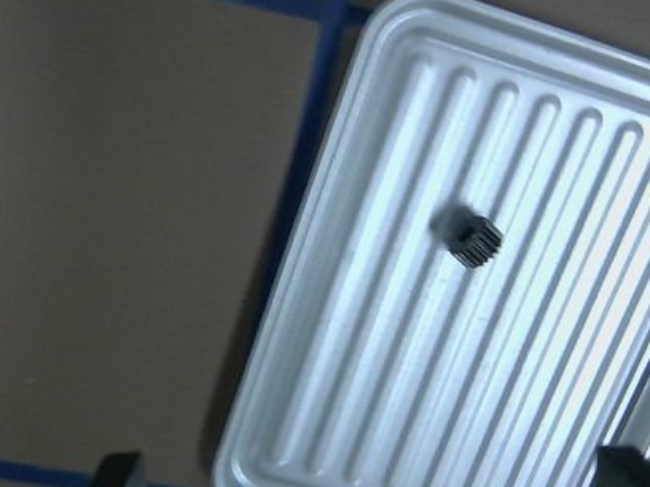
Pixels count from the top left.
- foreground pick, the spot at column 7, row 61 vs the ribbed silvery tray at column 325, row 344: spot at column 7, row 61
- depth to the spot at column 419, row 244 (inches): 13.2
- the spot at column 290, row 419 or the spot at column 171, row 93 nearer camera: spot at column 171, row 93
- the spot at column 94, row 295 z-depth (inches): 13.1
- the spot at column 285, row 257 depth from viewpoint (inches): 12.8
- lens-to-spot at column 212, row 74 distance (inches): 12.1
